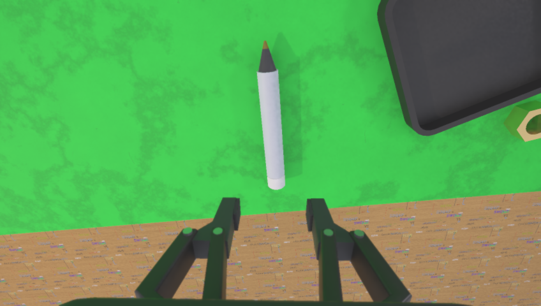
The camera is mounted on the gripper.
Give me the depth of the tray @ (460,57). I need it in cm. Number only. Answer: 23.9
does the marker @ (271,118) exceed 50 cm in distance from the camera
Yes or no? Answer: no
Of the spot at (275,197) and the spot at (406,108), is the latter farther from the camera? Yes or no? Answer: no
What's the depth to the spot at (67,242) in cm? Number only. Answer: 158.2
